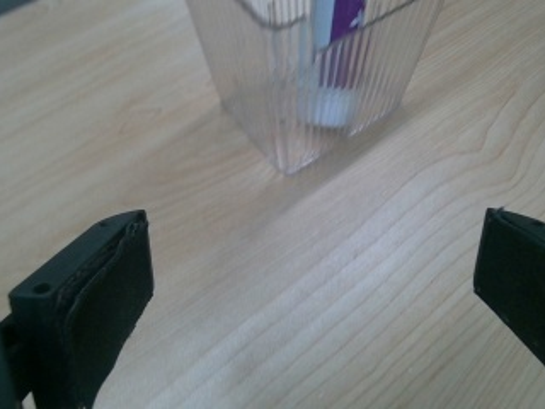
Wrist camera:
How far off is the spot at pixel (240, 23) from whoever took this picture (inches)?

Depth: 6.3 inches.

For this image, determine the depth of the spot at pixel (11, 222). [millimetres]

Close to 223 millimetres.

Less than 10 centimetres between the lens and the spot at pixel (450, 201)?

no

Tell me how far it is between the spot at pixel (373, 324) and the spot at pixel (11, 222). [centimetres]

It comes to 21.8 centimetres.

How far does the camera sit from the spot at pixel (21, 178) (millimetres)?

About 237 millimetres.

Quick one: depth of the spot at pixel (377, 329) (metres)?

Roughly 0.183 metres.

